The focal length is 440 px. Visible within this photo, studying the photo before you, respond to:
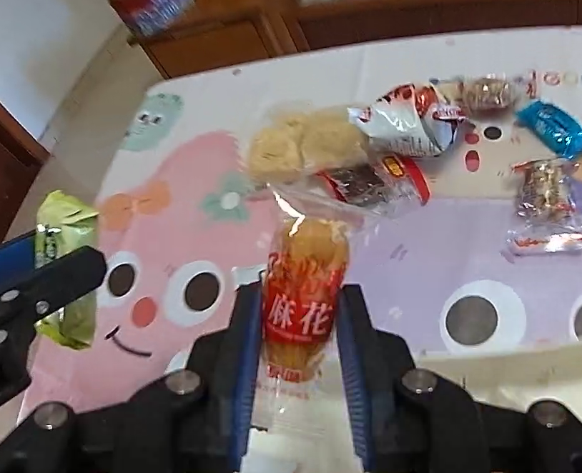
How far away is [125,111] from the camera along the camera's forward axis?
75.49 inches

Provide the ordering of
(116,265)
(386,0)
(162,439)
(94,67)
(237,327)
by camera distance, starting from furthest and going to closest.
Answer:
(94,67)
(386,0)
(116,265)
(237,327)
(162,439)

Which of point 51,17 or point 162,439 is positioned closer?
point 162,439

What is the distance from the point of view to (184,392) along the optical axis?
0.077 m

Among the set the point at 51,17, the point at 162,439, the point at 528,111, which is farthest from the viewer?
the point at 51,17

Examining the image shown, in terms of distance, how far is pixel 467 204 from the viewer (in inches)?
13.67

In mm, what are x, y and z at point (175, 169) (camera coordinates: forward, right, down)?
(509, -139, -78)

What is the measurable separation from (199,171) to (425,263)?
0.915 feet

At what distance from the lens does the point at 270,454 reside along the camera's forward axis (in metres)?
0.302

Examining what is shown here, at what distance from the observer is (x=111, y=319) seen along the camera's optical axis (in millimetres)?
427

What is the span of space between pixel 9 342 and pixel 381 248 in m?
0.297

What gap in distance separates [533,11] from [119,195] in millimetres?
1122

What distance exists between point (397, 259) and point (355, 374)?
0.269 meters

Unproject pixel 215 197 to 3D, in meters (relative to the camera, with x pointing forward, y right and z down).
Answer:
(0.460, -0.080, -0.041)

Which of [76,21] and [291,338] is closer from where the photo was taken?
[291,338]

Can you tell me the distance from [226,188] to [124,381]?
22.6 cm

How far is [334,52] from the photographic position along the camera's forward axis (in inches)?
20.20

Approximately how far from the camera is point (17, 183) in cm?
200.1

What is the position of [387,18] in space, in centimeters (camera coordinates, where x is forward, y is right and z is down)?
(111.8, 27.7, -61.8)

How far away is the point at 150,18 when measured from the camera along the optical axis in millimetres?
1126

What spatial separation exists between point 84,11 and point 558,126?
2600 millimetres

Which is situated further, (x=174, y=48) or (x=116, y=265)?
(x=174, y=48)

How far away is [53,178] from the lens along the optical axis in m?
1.871
